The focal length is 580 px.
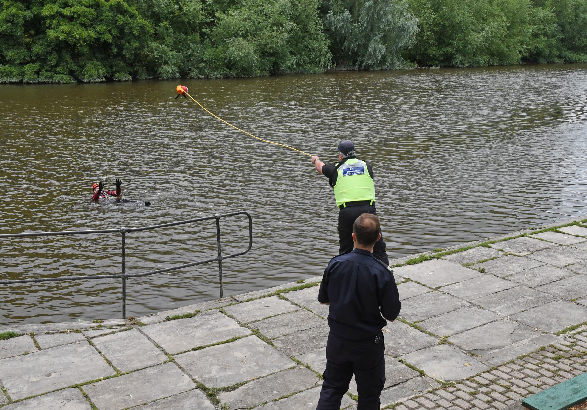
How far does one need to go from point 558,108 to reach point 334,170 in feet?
82.2

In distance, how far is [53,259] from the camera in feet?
33.0

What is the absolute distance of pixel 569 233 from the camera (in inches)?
410

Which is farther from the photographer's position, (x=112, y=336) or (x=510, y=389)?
(x=112, y=336)

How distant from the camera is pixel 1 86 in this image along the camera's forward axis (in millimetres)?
37812

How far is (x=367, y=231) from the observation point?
426 cm

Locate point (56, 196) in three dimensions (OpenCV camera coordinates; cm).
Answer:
(-561, -20, 1375)

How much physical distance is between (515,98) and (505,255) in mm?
25242

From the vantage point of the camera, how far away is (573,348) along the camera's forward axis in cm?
625

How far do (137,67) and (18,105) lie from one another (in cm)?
1663

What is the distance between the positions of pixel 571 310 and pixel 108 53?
42.4 m

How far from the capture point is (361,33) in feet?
167

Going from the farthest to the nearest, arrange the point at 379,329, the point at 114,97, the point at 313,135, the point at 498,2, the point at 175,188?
the point at 498,2, the point at 114,97, the point at 313,135, the point at 175,188, the point at 379,329

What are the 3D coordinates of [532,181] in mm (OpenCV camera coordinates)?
(6194, -600, 15062)

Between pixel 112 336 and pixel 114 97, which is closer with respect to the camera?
pixel 112 336

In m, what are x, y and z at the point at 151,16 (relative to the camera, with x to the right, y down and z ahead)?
(-11.13, -14.75, 45.41)

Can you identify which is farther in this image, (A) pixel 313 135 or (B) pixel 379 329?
(A) pixel 313 135

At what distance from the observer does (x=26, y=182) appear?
49.0ft

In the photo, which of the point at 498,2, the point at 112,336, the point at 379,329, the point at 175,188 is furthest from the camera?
the point at 498,2

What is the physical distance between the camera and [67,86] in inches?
1533

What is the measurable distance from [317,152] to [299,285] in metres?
10.5

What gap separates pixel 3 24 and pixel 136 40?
8.79 meters

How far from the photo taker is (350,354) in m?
4.30
